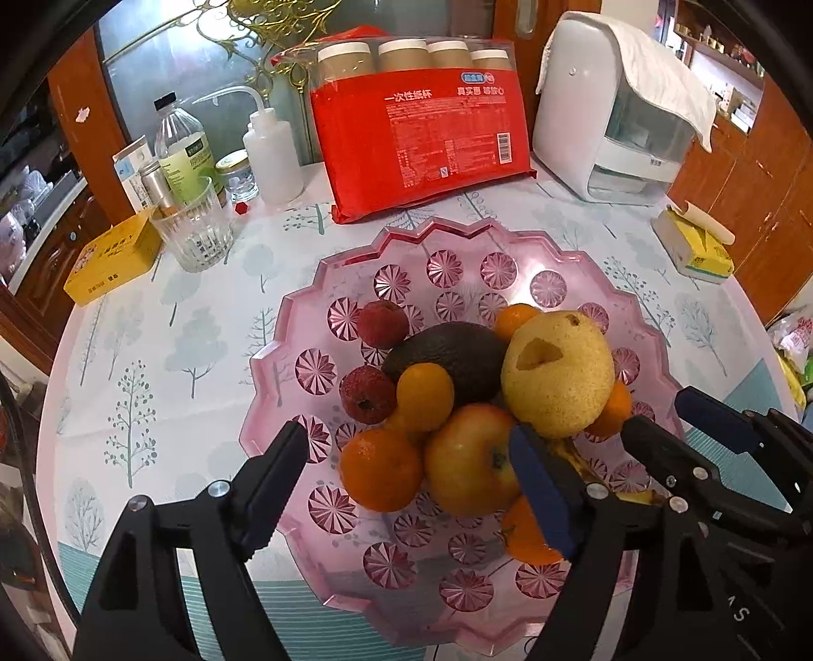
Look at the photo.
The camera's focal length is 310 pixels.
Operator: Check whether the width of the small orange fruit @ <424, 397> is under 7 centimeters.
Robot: yes
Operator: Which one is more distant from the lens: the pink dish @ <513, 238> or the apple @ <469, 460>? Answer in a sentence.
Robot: Between the apple @ <469, 460> and the pink dish @ <513, 238>, the one that lies farther from the camera is the pink dish.
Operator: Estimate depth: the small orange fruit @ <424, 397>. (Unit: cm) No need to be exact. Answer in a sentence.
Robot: Seen from the camera, the small orange fruit @ <424, 397> lies at a depth of 16 centimeters.
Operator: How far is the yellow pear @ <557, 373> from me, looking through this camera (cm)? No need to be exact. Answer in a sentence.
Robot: From the viewpoint of this photo, the yellow pear @ <557, 373> is 14 centimeters away.
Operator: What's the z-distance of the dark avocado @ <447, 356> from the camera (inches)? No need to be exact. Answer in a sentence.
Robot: From the viewpoint of this photo, the dark avocado @ <447, 356> is 7 inches away.
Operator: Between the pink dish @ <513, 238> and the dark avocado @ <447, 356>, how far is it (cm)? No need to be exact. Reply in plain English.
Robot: Straight-line distance, the dark avocado @ <447, 356> to the pink dish @ <513, 238>: 12 centimeters.
